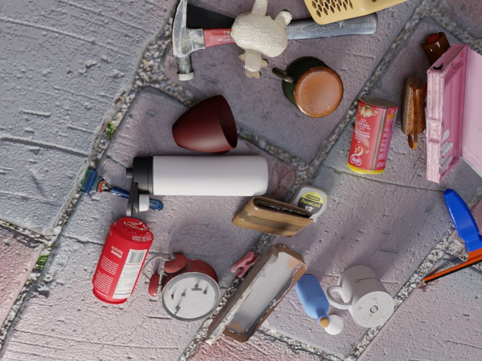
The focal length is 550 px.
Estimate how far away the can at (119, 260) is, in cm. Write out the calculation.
Endpoints: (137, 219), (106, 303)
Actual size ~ 15.5 cm
Apparent size = sqrt((137 - 106)**2 + (303 - 219)**2) = 90 px
Depth = focal length * actual size / apparent size = 550 * 15.5 / 90 = 94.7 cm
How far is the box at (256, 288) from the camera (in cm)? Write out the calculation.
Endpoints: (288, 247), (207, 343)
Actual size ~ 23.6 cm
Apparent size = sqrt((288 - 207)**2 + (343 - 247)**2) = 126 px
Depth = focal length * actual size / apparent size = 550 * 23.6 / 126 = 103.0 cm
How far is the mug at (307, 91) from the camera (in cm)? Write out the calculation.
Endpoints: (297, 58), (328, 115)
Actual size ~ 10.2 cm
Apparent size = sqrt((328 - 297)**2 + (115 - 58)**2) = 65 px
Depth = focal length * actual size / apparent size = 550 * 10.2 / 65 = 86.3 cm
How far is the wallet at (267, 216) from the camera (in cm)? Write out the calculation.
Endpoints: (240, 209), (308, 224)
Actual size ~ 12.5 cm
Apparent size = sqrt((308 - 240)**2 + (224 - 209)**2) = 70 px
Depth = focal length * actual size / apparent size = 550 * 12.5 / 70 = 98.2 cm
